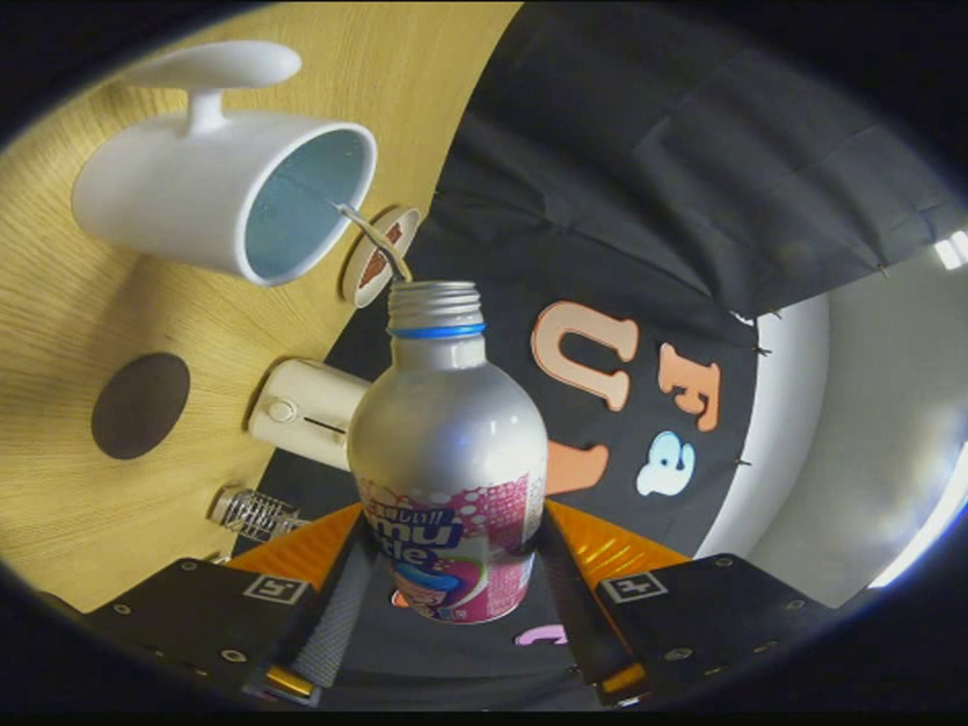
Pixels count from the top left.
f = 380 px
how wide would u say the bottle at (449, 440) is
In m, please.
0.061 m

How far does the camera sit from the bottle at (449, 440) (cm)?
Close to 10.0 cm.

